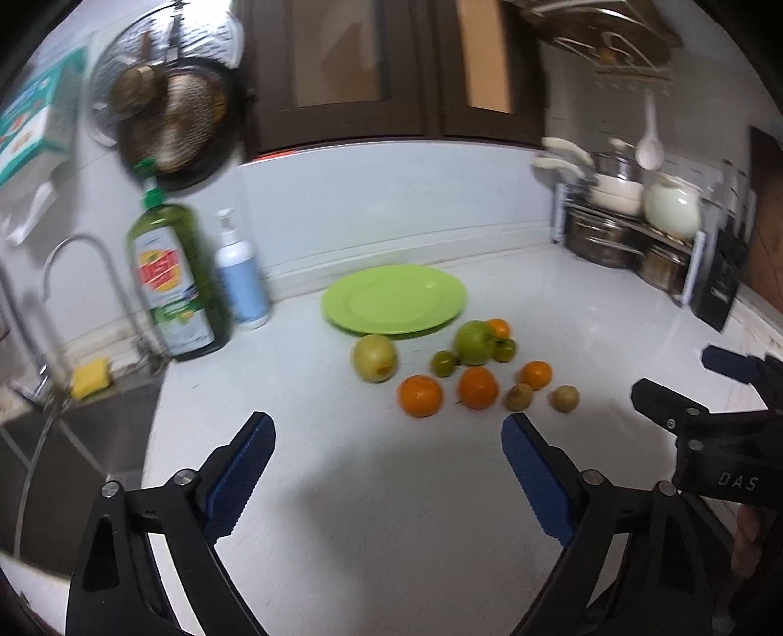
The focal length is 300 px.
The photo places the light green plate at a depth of 46.7 cm.
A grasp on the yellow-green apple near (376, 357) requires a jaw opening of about 4.9 cm.
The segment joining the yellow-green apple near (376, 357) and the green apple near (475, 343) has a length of 10.6 cm.
